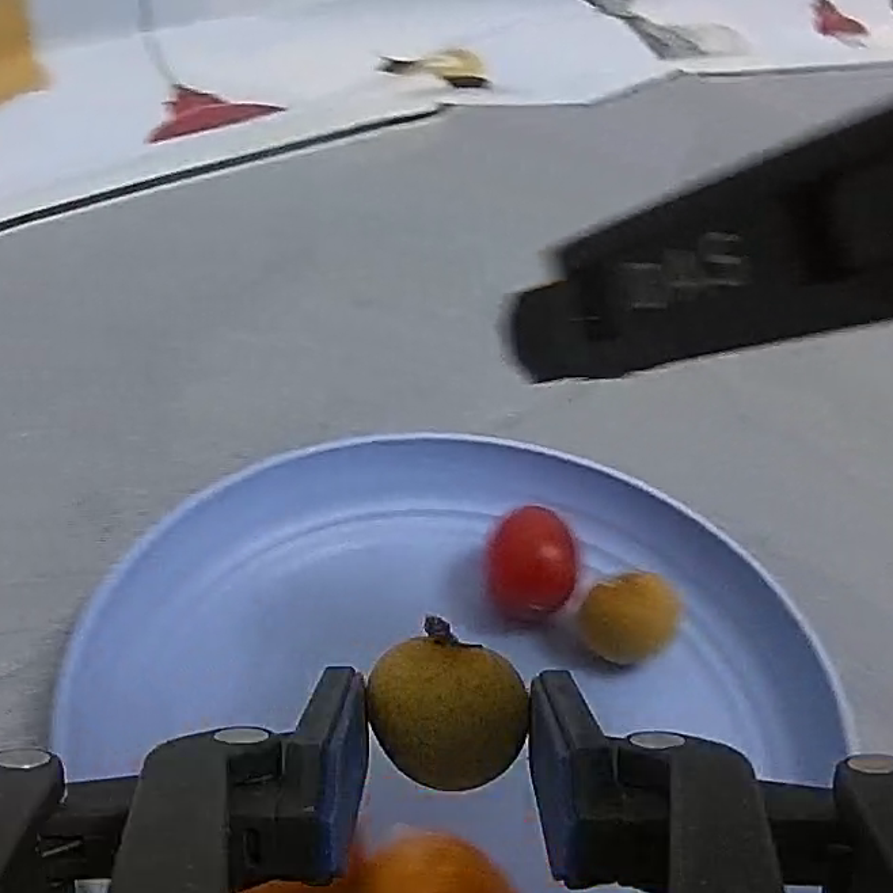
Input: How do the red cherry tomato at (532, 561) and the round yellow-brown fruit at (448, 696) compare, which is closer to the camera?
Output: The round yellow-brown fruit.
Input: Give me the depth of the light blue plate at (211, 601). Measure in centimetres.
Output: Around 27.2cm.
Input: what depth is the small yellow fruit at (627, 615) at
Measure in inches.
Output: Around 10.8in.
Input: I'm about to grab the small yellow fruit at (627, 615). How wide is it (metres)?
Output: Around 0.031m.
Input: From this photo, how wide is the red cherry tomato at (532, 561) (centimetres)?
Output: Around 2.8cm.
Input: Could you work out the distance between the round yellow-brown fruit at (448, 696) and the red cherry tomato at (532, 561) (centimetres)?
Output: Around 13.4cm.
